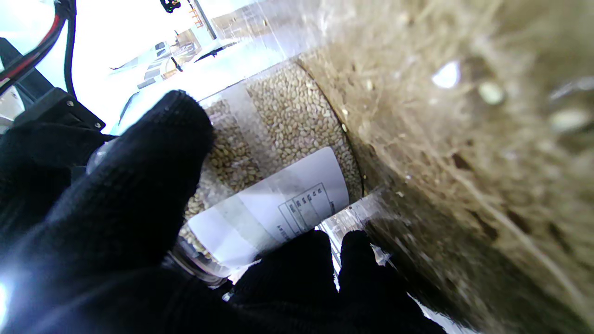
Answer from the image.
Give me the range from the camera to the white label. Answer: 0.097 metres
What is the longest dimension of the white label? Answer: 0.060 metres
